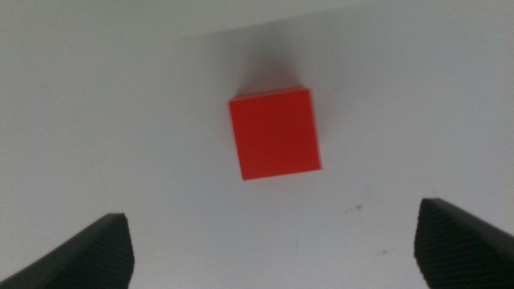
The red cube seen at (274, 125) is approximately 5 centimeters in width.
